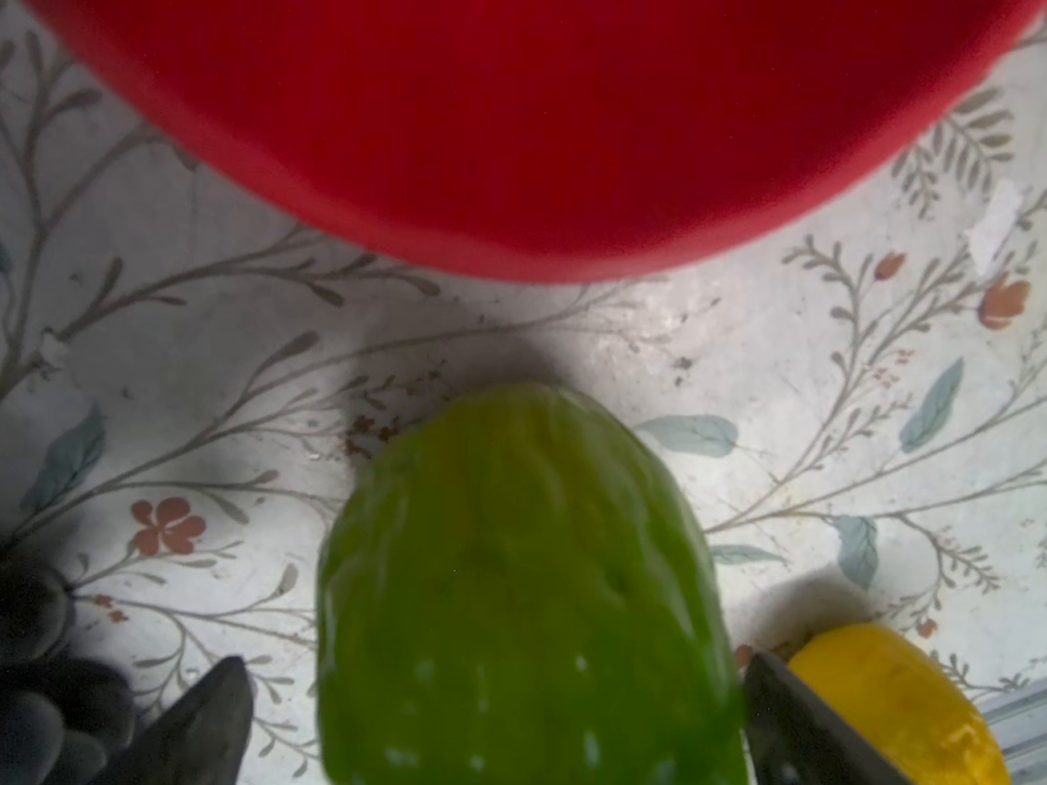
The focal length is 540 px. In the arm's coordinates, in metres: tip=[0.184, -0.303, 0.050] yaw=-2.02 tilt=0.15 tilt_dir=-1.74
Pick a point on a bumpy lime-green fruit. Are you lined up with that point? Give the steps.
Bumpy lime-green fruit: pixel (532, 708)
Spot straight below the gripper: (464, 540)
Gap right in the image ≈ 0.000 m
Gap up in the image ≈ 0.030 m (measured parallel to the ground, though from here the point appears below the landing spot)
Image right, in the arm's axes = (cos(yaw), sin(yaw)) = (cos(-2.02), sin(-2.02)) = (-0.434, -0.901)
Image up, in the arm's axes = (-sin(yaw), cos(yaw)) = (0.901, -0.434)
Move = gap right · image right + gap up · image up = 0.000 · (-0.434, -0.901) + 0.030 · (0.901, -0.434) = (0.027, -0.013) m
New position = tip + move = (0.184, -0.303) + (0.027, -0.013) = (0.211, -0.316) m
Distance to move = √(0.027² + (-0.013)²) = 0.030 m
Lined up (within 0.02 m)? 0.030 ≥ 0.02, so no
